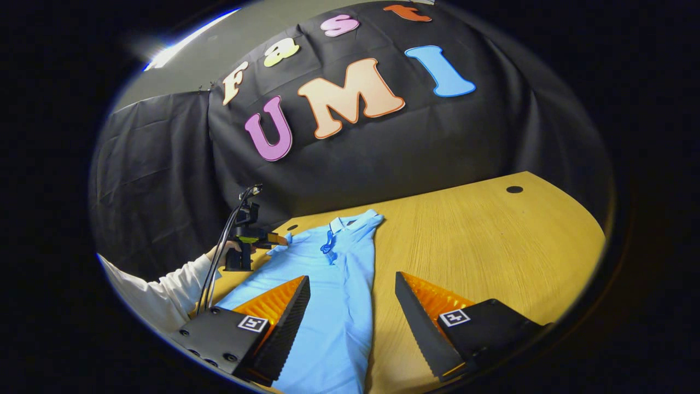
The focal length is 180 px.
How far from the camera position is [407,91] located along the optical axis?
1.523 ft

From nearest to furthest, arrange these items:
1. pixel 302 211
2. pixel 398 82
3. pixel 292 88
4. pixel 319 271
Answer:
pixel 319 271, pixel 398 82, pixel 292 88, pixel 302 211

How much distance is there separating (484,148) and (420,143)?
0.797 ft

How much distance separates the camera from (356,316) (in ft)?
0.65

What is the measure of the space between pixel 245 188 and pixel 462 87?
1145 millimetres

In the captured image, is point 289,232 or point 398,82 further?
point 289,232

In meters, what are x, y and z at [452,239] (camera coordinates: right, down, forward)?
(0.201, 0.084, 0.296)

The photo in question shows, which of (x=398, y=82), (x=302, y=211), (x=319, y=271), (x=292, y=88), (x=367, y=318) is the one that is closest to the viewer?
(x=367, y=318)

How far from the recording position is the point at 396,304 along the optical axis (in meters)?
0.20

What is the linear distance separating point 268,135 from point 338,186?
430 mm

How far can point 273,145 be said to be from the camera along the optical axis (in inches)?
27.52

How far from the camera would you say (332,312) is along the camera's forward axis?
8.68 inches

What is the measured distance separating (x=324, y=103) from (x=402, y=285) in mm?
688

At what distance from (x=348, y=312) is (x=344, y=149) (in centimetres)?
57.8

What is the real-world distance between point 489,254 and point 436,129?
0.47 metres

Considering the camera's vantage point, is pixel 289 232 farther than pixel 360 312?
Yes

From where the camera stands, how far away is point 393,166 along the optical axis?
1.945 feet

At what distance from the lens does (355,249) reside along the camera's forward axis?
377 millimetres

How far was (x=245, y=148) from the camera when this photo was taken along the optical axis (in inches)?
29.55

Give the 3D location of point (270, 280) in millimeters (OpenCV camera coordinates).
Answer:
(-193, 216, 352)

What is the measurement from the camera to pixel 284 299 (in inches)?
3.78

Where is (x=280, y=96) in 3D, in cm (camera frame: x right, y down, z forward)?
(-31.1, -53.3, 60.2)

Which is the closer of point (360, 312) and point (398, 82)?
point (360, 312)
